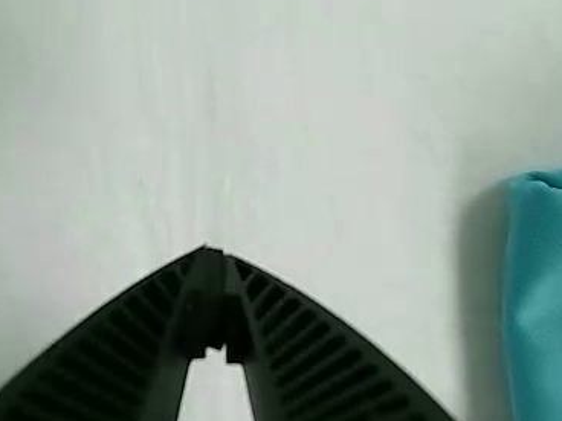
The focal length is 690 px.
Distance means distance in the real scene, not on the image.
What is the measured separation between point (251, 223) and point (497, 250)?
0.258ft

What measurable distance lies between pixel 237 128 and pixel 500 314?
4.13 inches

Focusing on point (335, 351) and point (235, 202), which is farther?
point (235, 202)

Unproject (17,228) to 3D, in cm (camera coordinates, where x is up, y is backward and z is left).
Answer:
(-0.6, -21.5, 8.3)

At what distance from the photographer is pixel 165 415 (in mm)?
105

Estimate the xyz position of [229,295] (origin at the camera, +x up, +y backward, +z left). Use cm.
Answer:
(-1.4, -12.0, 0.9)

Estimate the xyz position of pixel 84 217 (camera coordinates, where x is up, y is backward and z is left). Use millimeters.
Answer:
(-2, -215, 61)

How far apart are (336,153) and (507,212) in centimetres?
5.7

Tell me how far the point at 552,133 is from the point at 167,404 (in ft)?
0.514

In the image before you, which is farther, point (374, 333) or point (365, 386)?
point (374, 333)

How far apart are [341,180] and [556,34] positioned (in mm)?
76

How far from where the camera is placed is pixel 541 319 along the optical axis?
0.226m

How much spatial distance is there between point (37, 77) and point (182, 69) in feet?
0.145

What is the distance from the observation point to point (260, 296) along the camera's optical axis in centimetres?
11.7

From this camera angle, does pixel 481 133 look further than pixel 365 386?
Yes

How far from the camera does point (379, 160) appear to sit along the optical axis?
215 mm

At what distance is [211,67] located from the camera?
20.6 cm

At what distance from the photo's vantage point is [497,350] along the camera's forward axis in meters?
0.236

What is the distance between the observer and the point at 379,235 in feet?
0.723

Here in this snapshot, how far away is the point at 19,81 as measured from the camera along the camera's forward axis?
0.205 m

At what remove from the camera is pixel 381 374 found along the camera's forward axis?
9.8 centimetres
